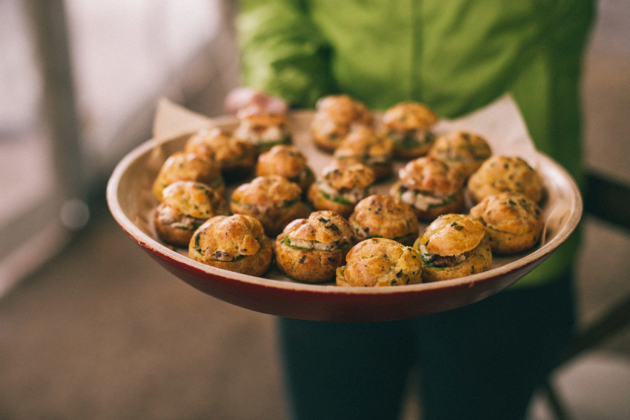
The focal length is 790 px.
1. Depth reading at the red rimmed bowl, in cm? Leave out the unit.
50
